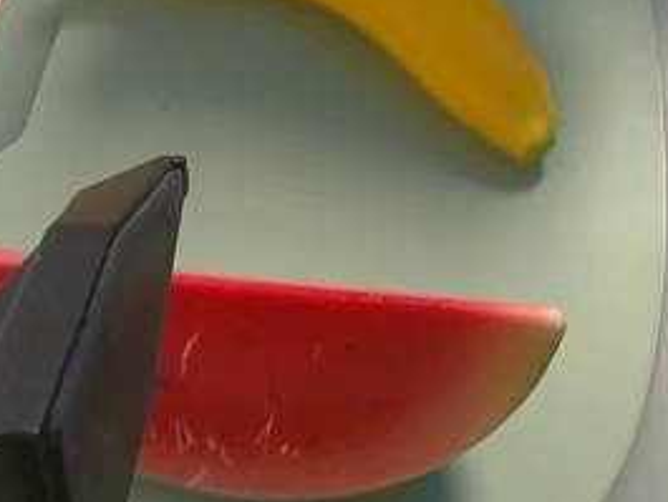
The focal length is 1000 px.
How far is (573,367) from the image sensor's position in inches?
9.36

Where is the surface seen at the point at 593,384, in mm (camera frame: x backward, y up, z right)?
(-235, -31, 61)

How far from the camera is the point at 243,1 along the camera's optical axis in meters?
0.31

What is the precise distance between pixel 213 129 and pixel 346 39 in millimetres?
49

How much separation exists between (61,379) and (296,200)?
18.7 cm

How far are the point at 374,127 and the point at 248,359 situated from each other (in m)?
0.12

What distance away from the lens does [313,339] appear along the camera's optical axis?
17.1cm

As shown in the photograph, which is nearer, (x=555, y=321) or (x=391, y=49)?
(x=555, y=321)

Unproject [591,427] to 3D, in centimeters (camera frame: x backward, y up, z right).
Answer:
(-23.1, -4.0, 5.9)

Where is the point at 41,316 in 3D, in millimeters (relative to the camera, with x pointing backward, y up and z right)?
(-92, -6, -26)

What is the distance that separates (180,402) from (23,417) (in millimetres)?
107

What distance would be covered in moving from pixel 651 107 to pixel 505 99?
0.04m

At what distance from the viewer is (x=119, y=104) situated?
29.0 cm

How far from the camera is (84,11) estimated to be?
309mm

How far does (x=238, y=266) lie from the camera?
0.26m

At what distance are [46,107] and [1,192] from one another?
30mm

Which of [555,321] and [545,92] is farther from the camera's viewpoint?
[545,92]

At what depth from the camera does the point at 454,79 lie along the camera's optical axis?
0.882 ft

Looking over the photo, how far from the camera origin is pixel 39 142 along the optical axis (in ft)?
0.94

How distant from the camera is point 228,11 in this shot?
0.30m
